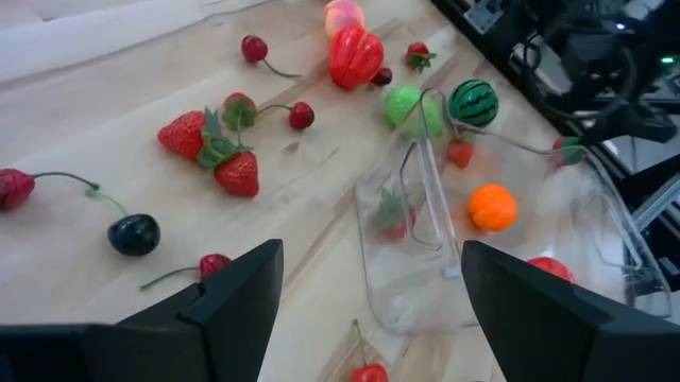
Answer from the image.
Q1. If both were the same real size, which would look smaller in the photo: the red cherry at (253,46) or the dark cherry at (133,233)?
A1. the red cherry

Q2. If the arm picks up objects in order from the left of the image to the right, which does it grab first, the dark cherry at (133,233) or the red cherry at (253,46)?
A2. the dark cherry

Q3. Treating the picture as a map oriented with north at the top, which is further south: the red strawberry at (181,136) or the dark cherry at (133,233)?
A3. the dark cherry

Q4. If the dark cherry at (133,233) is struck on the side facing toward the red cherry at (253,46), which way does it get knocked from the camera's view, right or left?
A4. left

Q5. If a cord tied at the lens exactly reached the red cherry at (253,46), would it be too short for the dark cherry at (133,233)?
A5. no

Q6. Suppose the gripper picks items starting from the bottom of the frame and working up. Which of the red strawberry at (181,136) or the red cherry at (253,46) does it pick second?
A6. the red cherry

